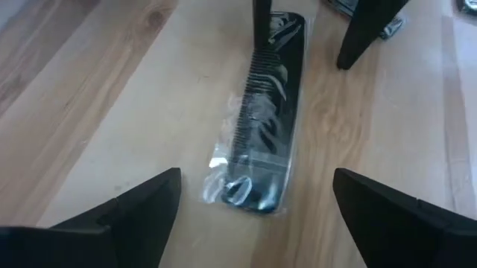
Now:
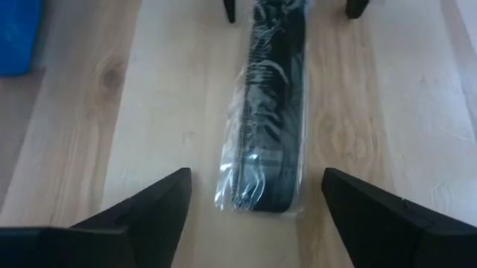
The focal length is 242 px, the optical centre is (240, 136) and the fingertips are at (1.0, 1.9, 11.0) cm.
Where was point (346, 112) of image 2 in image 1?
[341, 103]
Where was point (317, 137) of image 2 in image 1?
[311, 114]
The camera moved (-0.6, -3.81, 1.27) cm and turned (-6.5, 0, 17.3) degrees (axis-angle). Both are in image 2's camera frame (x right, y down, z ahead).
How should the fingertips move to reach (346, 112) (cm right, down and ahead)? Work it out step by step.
Match in image 1: (341, 103)
Lens distortion: small
Corrected for the turn = (341, 103) rotated by (6.5, 0, -17.3) degrees = (325, 45)
Parallax in y = 45 - 112 = -67 px
Pixels from centre = 45 - 136 = -91 px
Depth = (focal length * move down - pixels from centre * move ahead) / parallax = (242 * (-3.81) - (-91) * 1.27) / (-67) = (-922.02 - (-115.57)) / (-67) = -806.45 / (-67) = 12.0 cm
Right of the camera = (x - centre x) * depth / focal length = (346 - 240) * 12.0 / 242 = 5.3 cm
Down from the camera = (y - centre y) * depth / focal length = (112 - 136) * 12.0 / 242 = -1.2 cm
Offset = (right, down, depth) - fingertips = (5.3, -1.2, 12.0) - (1.0, 1.9, 11.0) = (4.3, -3.1, 1.0) cm
If I closed now, would that point be between the fingertips? no
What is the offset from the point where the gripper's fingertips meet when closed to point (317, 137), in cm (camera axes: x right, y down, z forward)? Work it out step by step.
Match in image 1: (311, 114)
Lens distortion: small
Corrected for the turn = (311, 114) rotated by (6.5, 0, -17.3) degrees = (298, 66)
Parallax in y = 66 - 137 = -71 px
Pixels from centre = 66 - 136 = -70 px
Depth = (focal length * move down - pixels from centre * move ahead) / parallax = (242 * (-3.81) - (-70) * 1.27) / (-71) = (-922.02 - (-88.9)) / (-71) = -833.12 / (-71) = 11.7 cm
Right of the camera = (x - centre x) * depth / focal length = (317 - 240) * 11.7 / 242 = 3.7 cm
Down from the camera = (y - centre y) * depth / focal length = (137 - 136) * 11.7 / 242 = 0.0 cm
Offset = (right, down, depth) - fingertips = (3.7, 0.0, 11.7) - (1.0, 1.9, 11.0) = (2.7, -1.9, 0.7) cm
If I closed now, would that point be between the fingertips? maybe
